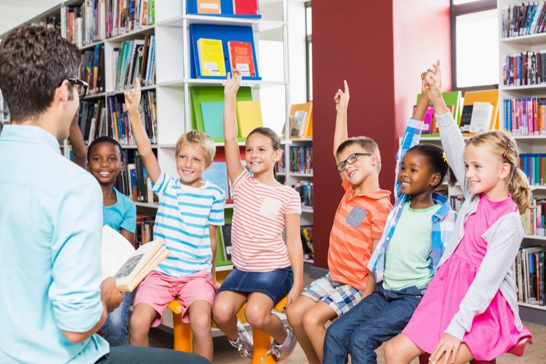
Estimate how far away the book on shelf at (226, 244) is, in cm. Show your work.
Endpoints: (226, 223), (226, 261)
Actual size ≈ 20.8 cm
Apparent size = 261 - 223 = 38 px
Focal length ≈ 610 px
Distance = focal length * actual size / apparent size = 610 * 20.8 / 38 = 333.9 cm
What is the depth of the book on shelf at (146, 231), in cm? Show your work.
Endpoints: (140, 212), (137, 248)
Actual size ≈ 21.2 cm
Apparent size = sqrt((140 - 137)^2 + (248 - 212)^2) = 36 px
Distance = focal length * actual size / apparent size = 610 * 21.2 / 36 = 359.2 cm
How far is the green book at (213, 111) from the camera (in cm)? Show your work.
Endpoints: (190, 98), (252, 98)
Actual size ≈ 33.7 cm
Apparent size = 252 - 190 = 62 px
Distance = focal length * actual size / apparent size = 610 * 33.7 / 62 = 331.6 cm
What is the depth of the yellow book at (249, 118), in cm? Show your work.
Endpoints: (240, 100), (244, 139)
Actual size ≈ 21.8 cm
Apparent size = sqrt((244 - 240)^2 + (139 - 100)^2) = 39 px
Distance = focal length * actual size / apparent size = 610 * 21.8 / 39 = 341.0 cm
